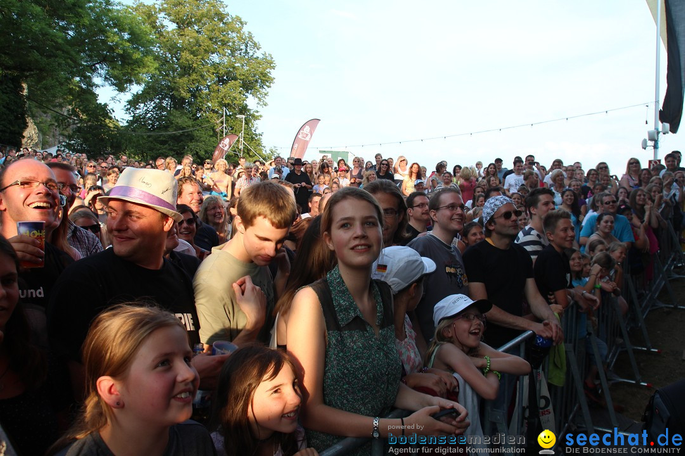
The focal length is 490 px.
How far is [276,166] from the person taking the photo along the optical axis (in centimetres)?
1714

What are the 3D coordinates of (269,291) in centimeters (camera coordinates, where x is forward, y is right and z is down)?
(295, -44, 38)

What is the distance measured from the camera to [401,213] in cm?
394

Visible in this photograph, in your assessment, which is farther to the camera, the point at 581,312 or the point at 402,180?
the point at 402,180

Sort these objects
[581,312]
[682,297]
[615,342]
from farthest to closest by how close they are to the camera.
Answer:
[682,297]
[615,342]
[581,312]

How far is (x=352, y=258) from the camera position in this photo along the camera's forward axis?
224 cm

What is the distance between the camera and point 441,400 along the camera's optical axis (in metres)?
2.33

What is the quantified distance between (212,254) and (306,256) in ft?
1.75

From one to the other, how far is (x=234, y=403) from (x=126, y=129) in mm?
42781

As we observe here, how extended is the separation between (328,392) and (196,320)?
770 millimetres

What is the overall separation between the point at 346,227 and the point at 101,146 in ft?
130

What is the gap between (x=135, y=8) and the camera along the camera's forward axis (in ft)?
141

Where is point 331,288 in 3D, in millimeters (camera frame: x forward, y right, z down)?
(2229, -50, 274)

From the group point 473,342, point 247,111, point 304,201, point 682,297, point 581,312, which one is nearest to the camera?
point 473,342

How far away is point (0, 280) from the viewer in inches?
70.4

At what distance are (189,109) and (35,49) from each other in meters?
17.5

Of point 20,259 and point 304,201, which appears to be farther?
point 304,201

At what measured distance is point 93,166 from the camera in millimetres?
14375

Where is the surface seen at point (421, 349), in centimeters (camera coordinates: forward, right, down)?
(315, 50, 78)

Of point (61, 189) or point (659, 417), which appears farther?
point (61, 189)

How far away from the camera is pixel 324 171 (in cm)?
1307

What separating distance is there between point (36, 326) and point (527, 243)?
4915 mm

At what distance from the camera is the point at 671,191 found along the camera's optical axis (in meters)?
11.0
